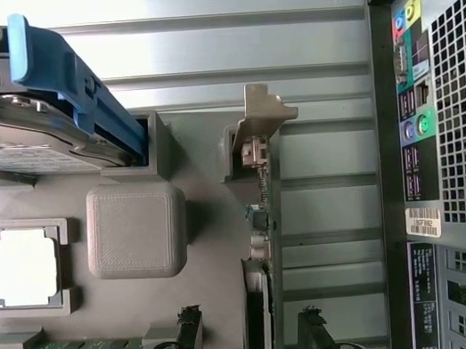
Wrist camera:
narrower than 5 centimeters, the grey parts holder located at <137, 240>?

Yep

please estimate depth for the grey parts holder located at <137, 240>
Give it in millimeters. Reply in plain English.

The z-distance from the camera to the grey parts holder located at <137, 240> is 104 millimeters.

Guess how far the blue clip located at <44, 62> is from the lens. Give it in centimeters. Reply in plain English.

The range from the camera to the blue clip located at <44, 62> is 9.0 centimeters.

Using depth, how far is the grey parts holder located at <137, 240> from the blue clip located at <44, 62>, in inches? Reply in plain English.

A string stretched from the grey parts holder located at <137, 240> to the blue clip located at <44, 62> would measure 2.1 inches.

